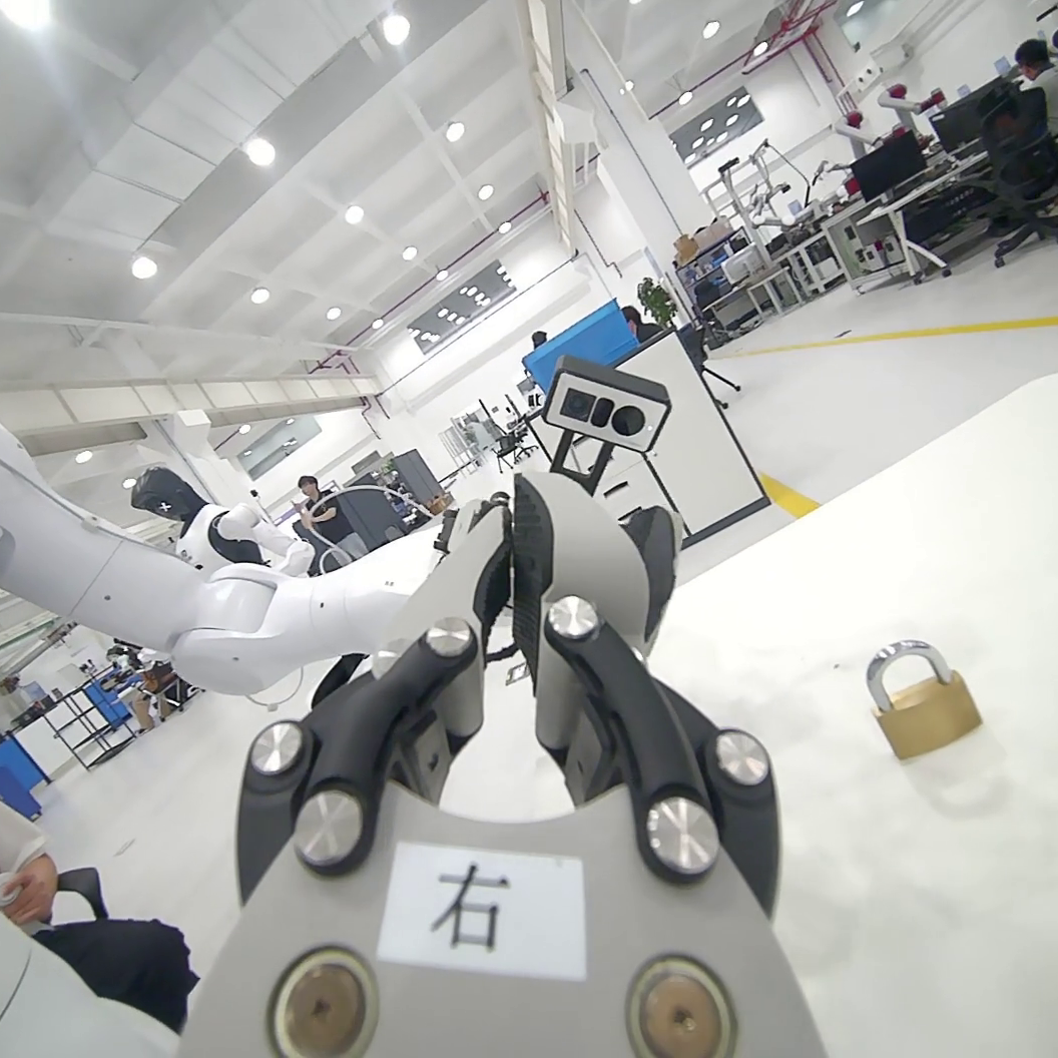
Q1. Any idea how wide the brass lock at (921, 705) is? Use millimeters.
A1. ~45mm

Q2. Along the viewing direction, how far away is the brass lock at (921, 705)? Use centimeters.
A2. ~22.1cm

